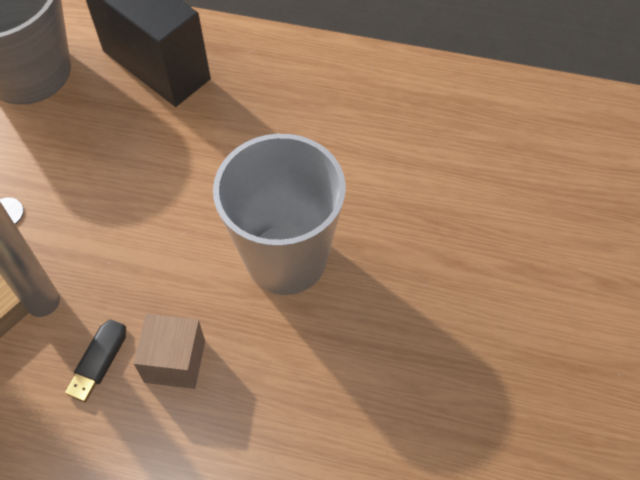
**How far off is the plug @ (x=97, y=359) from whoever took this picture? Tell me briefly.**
Roughly 476 mm.

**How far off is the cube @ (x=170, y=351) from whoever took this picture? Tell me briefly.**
Roughly 455 mm.

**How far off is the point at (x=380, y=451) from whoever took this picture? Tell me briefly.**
Roughly 456 mm.

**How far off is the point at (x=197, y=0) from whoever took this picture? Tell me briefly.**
Roughly 1011 mm.

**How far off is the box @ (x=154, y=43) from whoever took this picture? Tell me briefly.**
Roughly 523 mm.

